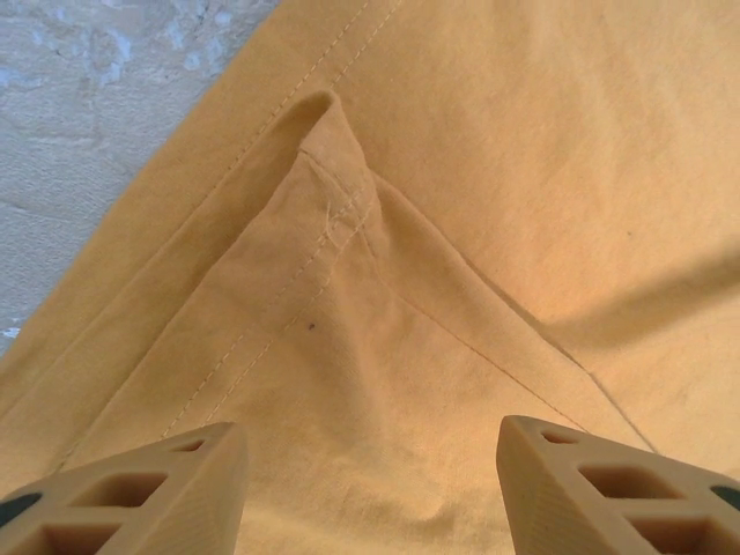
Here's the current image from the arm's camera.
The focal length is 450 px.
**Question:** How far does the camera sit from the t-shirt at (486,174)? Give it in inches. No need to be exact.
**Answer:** Approximately 5 inches

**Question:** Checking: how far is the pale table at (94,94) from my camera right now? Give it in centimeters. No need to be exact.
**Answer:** Approximately 10 centimeters

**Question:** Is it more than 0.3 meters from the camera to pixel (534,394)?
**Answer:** No

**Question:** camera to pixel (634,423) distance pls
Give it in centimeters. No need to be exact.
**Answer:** Approximately 17 centimeters

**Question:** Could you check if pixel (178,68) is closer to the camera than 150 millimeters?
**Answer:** Yes

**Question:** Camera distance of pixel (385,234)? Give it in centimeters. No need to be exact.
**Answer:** Approximately 12 centimeters

